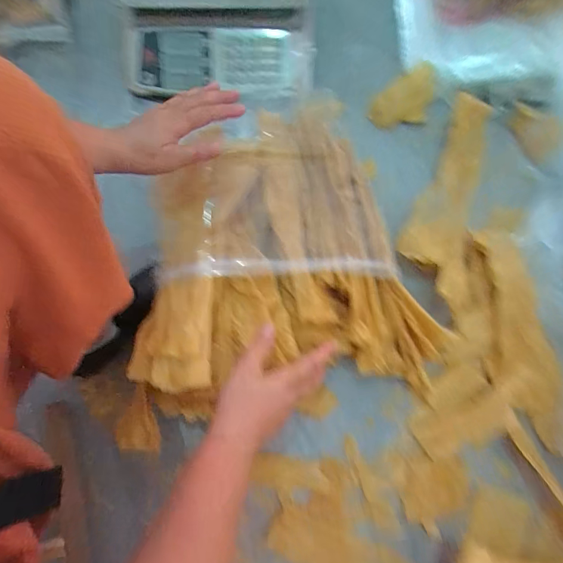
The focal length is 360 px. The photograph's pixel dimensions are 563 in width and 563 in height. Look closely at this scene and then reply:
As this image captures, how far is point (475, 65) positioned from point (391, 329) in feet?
1.657

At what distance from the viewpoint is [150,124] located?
1.314ft

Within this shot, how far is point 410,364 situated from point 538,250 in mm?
291

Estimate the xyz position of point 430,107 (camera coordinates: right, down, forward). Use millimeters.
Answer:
(272, -317, 654)

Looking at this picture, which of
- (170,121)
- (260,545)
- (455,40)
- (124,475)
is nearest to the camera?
(170,121)

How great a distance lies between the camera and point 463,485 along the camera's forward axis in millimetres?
507

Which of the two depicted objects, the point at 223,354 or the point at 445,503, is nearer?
the point at 223,354

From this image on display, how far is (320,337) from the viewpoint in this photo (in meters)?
0.457

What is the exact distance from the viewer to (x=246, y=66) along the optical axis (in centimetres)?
64.8

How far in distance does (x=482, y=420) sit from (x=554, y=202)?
38.6 cm

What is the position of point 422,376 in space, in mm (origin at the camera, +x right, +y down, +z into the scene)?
(204, 136, 517)

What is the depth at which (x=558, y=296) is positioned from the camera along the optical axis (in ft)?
1.782

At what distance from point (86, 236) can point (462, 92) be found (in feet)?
2.226

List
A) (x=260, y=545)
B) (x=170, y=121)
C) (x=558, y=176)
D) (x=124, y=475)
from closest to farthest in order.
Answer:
(x=170, y=121) → (x=260, y=545) → (x=124, y=475) → (x=558, y=176)

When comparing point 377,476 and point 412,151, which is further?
point 412,151

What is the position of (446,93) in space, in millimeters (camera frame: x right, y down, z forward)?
(297, -337, 644)

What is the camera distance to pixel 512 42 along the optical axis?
61.5 centimetres

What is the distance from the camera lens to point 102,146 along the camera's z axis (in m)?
0.369

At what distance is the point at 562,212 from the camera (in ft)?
1.947

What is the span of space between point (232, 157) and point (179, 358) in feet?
0.880

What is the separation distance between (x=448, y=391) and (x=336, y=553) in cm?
27.5

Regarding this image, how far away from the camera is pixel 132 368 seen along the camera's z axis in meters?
0.381

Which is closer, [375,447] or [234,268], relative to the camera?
[234,268]
